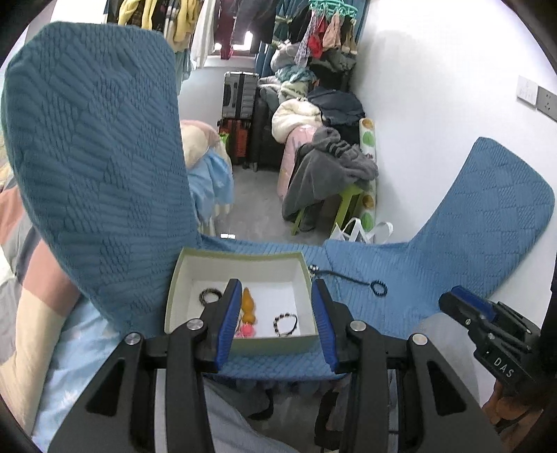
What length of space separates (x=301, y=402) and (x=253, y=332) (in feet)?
1.553

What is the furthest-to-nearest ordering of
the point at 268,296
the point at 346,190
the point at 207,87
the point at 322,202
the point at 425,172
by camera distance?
1. the point at 207,87
2. the point at 322,202
3. the point at 346,190
4. the point at 425,172
5. the point at 268,296

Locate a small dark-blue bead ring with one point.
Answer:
(379,288)

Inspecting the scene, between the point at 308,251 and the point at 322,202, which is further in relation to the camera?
the point at 322,202

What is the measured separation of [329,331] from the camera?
7.6cm

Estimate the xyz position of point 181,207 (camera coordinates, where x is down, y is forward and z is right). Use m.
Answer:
(-0.047, 0.418, -0.198)

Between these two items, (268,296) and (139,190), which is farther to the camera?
(268,296)

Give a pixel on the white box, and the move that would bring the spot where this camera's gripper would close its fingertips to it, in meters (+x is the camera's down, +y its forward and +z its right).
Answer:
(181,275), offset (0.052, 0.246, -0.180)

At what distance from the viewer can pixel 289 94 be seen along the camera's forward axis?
133.6cm

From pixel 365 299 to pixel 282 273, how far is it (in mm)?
226

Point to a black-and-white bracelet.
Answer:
(285, 325)

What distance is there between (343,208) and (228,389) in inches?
34.40

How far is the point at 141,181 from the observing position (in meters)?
0.263

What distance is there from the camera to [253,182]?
166.5cm

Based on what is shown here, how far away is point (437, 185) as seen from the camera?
0.647m

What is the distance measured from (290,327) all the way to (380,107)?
1.255m

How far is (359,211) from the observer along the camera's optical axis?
112.1 centimetres

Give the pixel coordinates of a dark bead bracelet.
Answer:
(209, 296)

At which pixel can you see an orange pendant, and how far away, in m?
[248,307], 0.411 m

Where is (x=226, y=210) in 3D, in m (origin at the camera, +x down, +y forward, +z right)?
(-0.104, 1.124, -0.262)

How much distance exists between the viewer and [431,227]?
0.583 meters

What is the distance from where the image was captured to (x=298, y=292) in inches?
17.14

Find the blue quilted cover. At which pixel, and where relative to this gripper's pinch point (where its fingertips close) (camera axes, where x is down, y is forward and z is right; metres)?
[400,278], offset (0.114, 0.430, 0.378)
